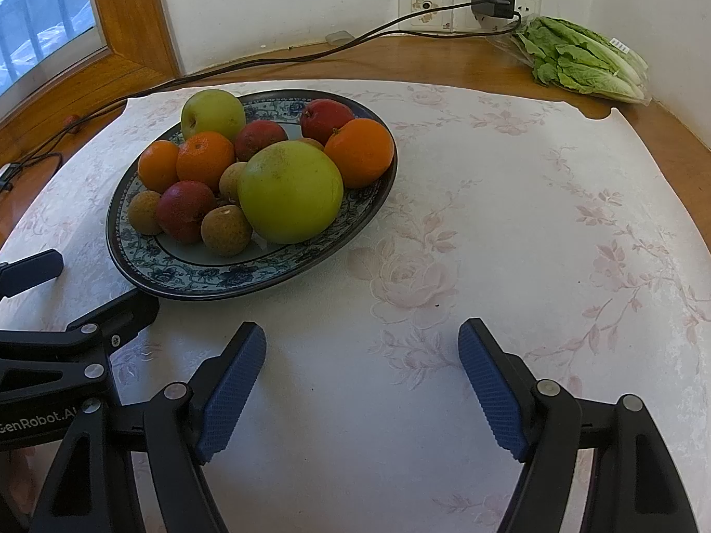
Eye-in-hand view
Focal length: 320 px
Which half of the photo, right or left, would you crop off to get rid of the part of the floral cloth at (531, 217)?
Right
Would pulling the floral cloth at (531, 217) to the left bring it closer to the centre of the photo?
Yes
